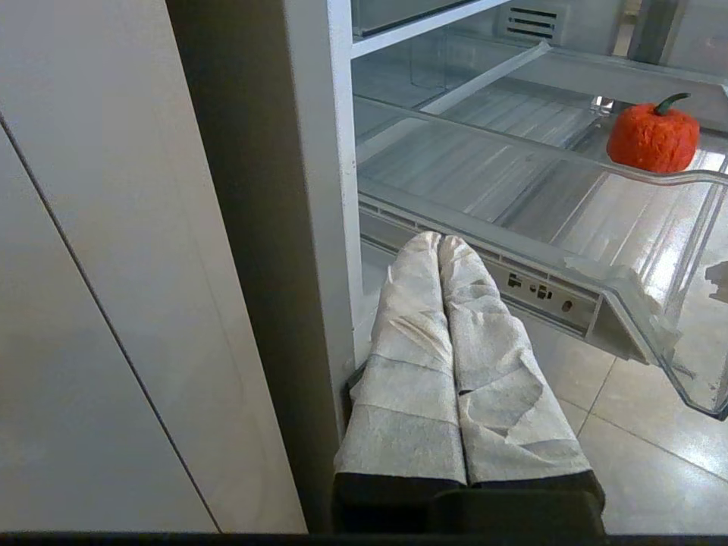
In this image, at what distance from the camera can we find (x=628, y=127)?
465 millimetres

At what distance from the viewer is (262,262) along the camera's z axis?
0.318 meters

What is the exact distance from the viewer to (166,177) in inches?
8.20

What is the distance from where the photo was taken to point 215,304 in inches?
10.24

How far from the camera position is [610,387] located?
1.230m

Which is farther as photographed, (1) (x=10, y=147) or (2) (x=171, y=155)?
(2) (x=171, y=155)

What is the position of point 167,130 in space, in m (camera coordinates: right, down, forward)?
(-0.077, -0.055, 0.202)

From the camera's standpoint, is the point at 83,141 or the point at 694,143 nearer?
the point at 83,141

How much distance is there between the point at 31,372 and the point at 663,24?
2.196 feet

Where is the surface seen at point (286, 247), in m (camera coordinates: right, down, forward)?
(-0.047, -0.015, 0.302)

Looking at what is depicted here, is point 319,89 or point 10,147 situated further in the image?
point 319,89

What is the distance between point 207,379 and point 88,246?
0.106m

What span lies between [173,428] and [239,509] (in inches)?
4.78

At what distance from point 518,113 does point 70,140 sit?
53.4cm

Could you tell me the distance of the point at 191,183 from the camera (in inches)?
8.67

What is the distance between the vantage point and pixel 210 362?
269 millimetres

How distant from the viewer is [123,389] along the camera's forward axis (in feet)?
0.721

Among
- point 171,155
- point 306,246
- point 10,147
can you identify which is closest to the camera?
point 10,147

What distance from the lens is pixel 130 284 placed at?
0.687 ft

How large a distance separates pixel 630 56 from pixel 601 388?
881 mm

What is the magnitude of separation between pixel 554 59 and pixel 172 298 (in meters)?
0.590

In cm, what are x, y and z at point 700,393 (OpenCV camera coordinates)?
(19.9, 7.2, 29.0)

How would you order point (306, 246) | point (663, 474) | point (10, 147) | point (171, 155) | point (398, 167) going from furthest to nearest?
point (663, 474), point (398, 167), point (306, 246), point (171, 155), point (10, 147)
